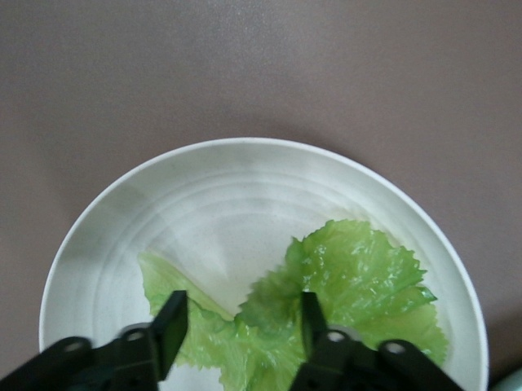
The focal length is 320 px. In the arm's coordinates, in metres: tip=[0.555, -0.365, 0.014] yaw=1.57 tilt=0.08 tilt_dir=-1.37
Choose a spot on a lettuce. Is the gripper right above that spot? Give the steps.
Lettuce: pixel (342, 281)
Where the gripper would land: (244, 316)
Error right in the image ≈ 0.049 m
Error up in the image ≈ 0.024 m
Image right, in the arm's axes = (cos(yaw), sin(yaw)) = (cos(1.57), sin(1.57)) = (0.001, 1.000)
Image up, in the arm's axes = (-sin(yaw), cos(yaw)) = (-1.000, 0.001)
Move = error right × image right + error up × image up = 0.049 × (0.001, 1.000) + 0.024 × (-1.000, 0.001) = (-0.024, 0.049) m
Goal = tip + move = (0.555, -0.365) + (-0.024, 0.049) = (0.531, -0.316) m
Length of the move = √((-0.024)² + 0.049²) = 0.055 m
Lined up (within 0.02 m)? 0.055 ≥ 0.02, so no
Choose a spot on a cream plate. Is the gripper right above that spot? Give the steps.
Cream plate: pixel (211, 179)
Where the gripper would land: (244, 316)
Error right in the image ≈ -0.015 m
Error up in the image ≈ 0.072 m
Image right, in the arm's axes = (cos(yaw), sin(yaw)) = (cos(1.57), sin(1.57)) = (0.001, 1.000)
Image up, in the arm's axes = (-sin(yaw), cos(yaw)) = (-1.000, 0.001)
Move = error right × image right + error up × image up = -0.015 × (0.001, 1.000) + 0.072 × (-1.000, 0.001) = (-0.072, -0.015) m
Goal = tip + move = (0.555, -0.365) + (-0.072, -0.015) = (0.483, -0.380) m
Length of the move = √((-0.072)² + (-0.015)²) = 0.074 m
Lined up (within 0.02 m)? 0.074 ≥ 0.02, so no
